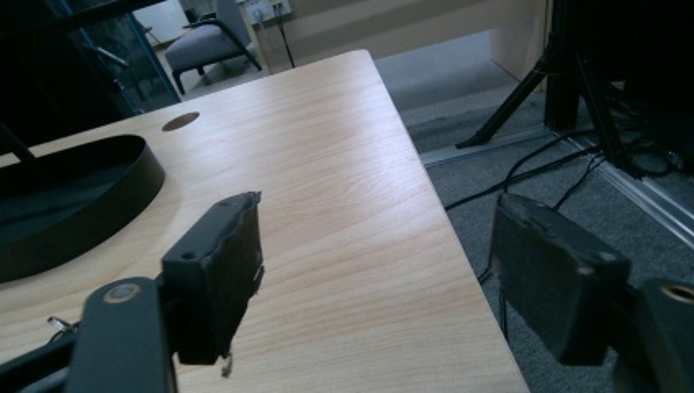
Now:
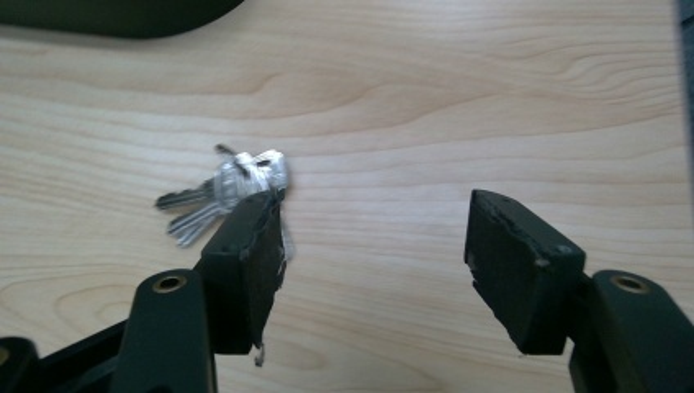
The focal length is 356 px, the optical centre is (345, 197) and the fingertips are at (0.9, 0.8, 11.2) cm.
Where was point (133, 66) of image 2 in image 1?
[22, 293]
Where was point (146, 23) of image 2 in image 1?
[37, 260]
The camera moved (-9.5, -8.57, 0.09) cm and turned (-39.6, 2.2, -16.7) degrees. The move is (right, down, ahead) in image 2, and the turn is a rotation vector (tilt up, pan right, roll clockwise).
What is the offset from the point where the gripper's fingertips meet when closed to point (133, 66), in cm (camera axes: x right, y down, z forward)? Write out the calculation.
Same point in image 1: (22, 293)
Lens distortion: small
Corrected for the turn = (22, 293) rotated by (39.6, -2.2, 16.7) degrees = (-38, -91)
Disparity in x = -38 - 133 = -171 px
Pixels from centre = -38 - 345 = -383 px
Depth = (focal length * move right - pixels from centre * move ahead) / disparity = (356 * (-9.5) - (-383) * 0.09) / (-171) = (-3382 - (-34.47)) / (-171) = -3347.53 / (-171) = 19.6 cm
Right of the camera ~ -11.8 cm
Down from the camera ~ -7.3 cm
From the fingertips = (right, down, depth) - fingertips = (-11.8, -7.3, 19.6) - (0.9, 0.8, 11.2) = (-12.7, -8.1, 8.4) cm
Would the fingertips close on that exact spot? no
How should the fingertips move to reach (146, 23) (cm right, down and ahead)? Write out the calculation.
Same point in image 1: (37, 260)
Lens distortion: small
Corrected for the turn = (37, 260) rotated by (39.6, -2.2, 16.7) degrees = (-34, -138)
Disparity in x = -34 - 146 = -180 px
Pixels from centre = -34 - 345 = -379 px
Depth = (focal length * move right - pixels from centre * move ahead) / disparity = (356 * (-9.5) - (-379) * 0.09) / (-180) = (-3382 - (-34.11)) / (-180) = -3347.89 / (-180) = 18.6 cm
Right of the camera = (x - centre x) * depth / focal length = (146 - 345) * 18.6 / 356 = -10.4 cm
Down from the camera = (y - centre y) * depth / focal length = (23 - 197) * 18.6 / 356 = -9.1 cm
From the fingertips = (right, down, depth) - fingertips = (-10.4, -9.1, 18.6) - (0.9, 0.8, 11.2) = (-11.3, -9.9, 7.4) cm
Would the fingertips close on that exact spot? no
